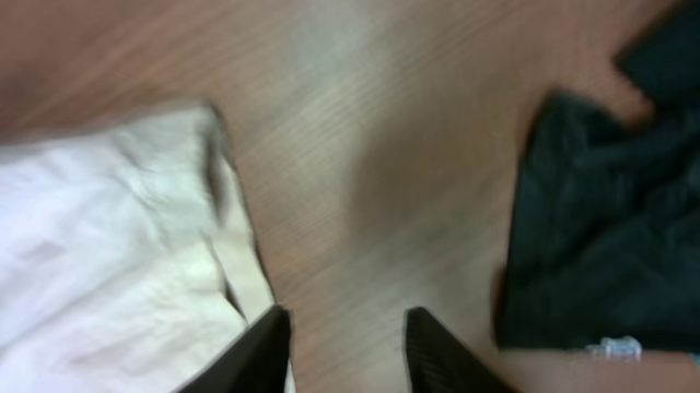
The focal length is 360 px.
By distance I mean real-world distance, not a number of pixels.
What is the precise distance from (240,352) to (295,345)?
0.175 metres

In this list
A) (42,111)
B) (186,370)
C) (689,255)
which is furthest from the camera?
(186,370)

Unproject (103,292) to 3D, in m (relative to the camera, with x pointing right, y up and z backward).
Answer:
(-0.158, -0.063, -0.229)

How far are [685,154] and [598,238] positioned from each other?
0.055 m

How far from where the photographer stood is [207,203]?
0.209m

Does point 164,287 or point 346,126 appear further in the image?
point 164,287

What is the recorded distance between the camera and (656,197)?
17.7 centimetres

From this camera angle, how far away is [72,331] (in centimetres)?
23.7

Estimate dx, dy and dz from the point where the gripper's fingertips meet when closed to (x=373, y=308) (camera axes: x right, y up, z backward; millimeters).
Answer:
(17, -35, -122)

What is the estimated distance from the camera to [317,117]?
19.3cm

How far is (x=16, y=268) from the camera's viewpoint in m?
0.229

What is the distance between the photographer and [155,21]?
7.38 inches

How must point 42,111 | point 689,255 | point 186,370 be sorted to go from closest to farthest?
point 689,255, point 42,111, point 186,370

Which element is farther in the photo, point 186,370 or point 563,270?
point 186,370

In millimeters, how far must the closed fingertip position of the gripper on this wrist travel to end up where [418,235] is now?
117

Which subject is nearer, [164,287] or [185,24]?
[185,24]

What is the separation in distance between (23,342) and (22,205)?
0.328 ft

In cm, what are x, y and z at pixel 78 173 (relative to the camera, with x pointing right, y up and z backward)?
(-16.1, 1.3, -21.1)

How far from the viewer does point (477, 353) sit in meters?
0.219

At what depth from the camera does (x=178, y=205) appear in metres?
0.211

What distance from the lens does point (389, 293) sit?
21.4 cm

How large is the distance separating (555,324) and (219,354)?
21.0 cm

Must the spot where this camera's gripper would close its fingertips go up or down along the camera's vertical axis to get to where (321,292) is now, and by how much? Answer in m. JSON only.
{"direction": "down", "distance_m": 0.025}

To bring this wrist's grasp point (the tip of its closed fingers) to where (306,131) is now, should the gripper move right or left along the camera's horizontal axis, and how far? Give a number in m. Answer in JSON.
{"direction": "left", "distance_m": 0.022}

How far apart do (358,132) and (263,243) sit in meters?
0.087

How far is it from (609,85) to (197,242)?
0.796ft

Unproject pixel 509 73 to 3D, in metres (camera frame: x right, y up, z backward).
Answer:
(0.083, 0.062, -0.180)
